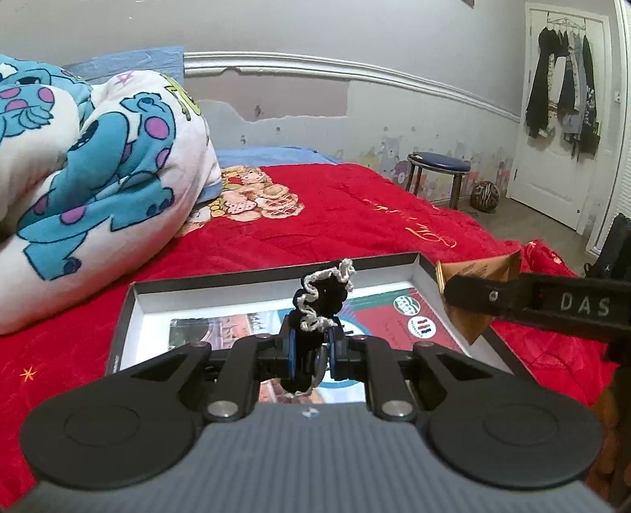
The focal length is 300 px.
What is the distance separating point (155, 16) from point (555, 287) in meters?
1.221

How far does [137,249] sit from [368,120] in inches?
51.28

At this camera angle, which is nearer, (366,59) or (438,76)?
(366,59)

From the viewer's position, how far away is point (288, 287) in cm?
30.2

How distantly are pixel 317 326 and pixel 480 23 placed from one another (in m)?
2.396

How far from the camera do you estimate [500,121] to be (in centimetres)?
194.9

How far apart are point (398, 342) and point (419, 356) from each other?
7.47 inches

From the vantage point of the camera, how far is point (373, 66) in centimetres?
120.2

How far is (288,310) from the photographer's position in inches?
11.43

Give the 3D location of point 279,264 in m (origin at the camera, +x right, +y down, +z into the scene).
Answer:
(-0.045, 0.010, 0.369)

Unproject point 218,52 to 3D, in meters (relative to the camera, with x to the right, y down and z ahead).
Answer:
(-0.357, -0.749, 0.866)

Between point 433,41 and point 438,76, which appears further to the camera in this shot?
point 438,76

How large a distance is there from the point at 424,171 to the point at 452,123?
41.5 cm

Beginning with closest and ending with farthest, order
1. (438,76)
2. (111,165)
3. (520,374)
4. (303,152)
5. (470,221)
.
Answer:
(520,374) → (111,165) → (470,221) → (303,152) → (438,76)

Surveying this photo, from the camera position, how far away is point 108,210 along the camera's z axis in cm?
27.0

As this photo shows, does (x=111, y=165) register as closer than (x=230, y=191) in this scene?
Yes

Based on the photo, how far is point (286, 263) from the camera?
14.56 inches

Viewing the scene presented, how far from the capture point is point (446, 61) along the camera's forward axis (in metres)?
1.398

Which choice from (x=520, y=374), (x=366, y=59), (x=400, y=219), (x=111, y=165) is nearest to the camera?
(x=520, y=374)

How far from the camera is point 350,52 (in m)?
1.115

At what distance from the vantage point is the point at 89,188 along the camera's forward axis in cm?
26.0

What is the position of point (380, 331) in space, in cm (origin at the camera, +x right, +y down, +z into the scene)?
(6.2, 7.2, 27.6)

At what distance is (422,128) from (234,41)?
1.136m
